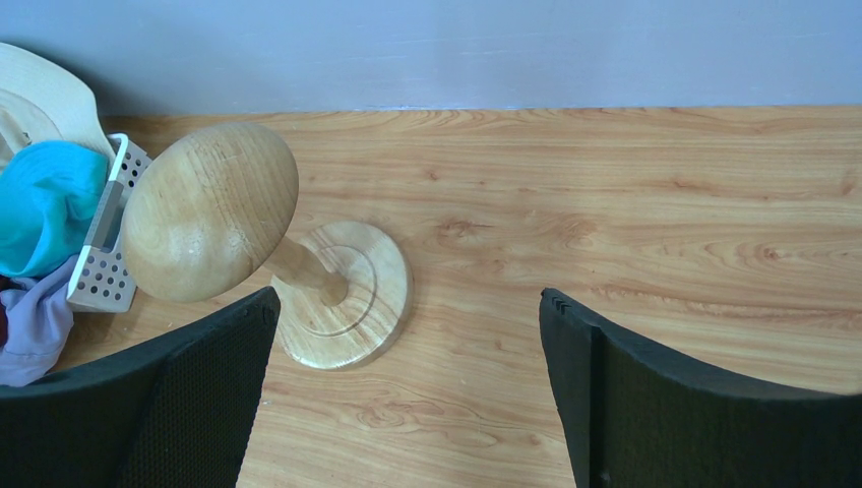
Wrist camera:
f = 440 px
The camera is forty-one centimetres above the work surface.
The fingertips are twenty-seven centimetres off the work surface.
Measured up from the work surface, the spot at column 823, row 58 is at six centimetres.
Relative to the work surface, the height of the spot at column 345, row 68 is seven centimetres.
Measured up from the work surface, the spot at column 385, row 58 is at eight centimetres.
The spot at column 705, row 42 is eight centimetres above the work surface.
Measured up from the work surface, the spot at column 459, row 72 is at six centimetres.
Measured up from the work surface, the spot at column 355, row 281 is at three centimetres.
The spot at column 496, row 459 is zero centimetres above the work surface.
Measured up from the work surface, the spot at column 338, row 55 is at nine centimetres.
